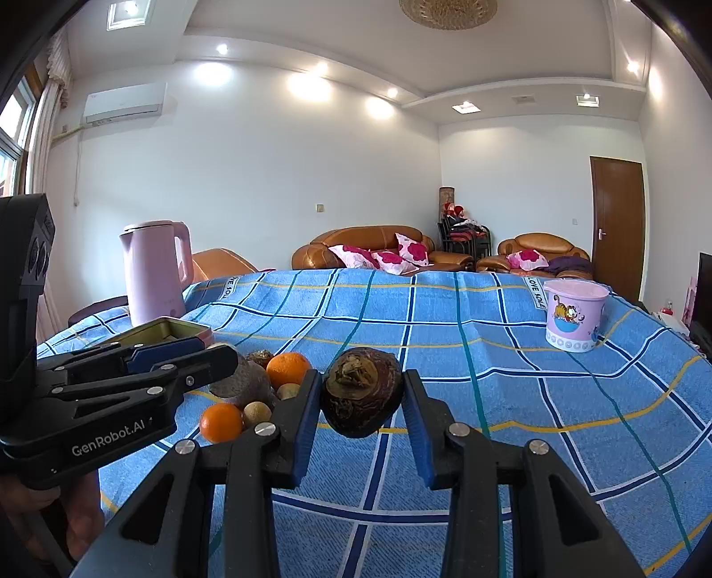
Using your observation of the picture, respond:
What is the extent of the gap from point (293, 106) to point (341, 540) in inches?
128.70

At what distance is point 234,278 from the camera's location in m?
0.568

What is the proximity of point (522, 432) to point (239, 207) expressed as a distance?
2.631m

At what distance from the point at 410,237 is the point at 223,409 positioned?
3.491 m

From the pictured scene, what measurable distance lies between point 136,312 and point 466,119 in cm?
501.8

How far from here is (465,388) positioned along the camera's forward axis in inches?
9.49

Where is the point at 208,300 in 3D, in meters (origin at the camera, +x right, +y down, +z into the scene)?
(-0.334, -0.013, 0.541)

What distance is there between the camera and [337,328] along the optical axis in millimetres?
406

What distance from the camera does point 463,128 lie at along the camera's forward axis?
3682 mm

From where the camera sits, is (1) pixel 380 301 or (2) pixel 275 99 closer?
(1) pixel 380 301

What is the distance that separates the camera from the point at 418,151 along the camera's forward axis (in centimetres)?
374.8

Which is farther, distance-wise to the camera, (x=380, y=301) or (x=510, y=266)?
(x=510, y=266)

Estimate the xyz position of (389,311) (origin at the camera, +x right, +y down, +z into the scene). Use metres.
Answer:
(0.049, 0.008, 0.443)

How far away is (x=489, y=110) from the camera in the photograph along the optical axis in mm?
3059

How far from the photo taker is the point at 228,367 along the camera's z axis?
0.142m

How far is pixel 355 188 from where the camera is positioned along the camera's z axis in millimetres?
3095

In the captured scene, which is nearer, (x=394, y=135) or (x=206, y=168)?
(x=206, y=168)

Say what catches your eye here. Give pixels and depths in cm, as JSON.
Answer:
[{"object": "brown round fruit", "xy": [362, 394], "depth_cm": 10.2}]
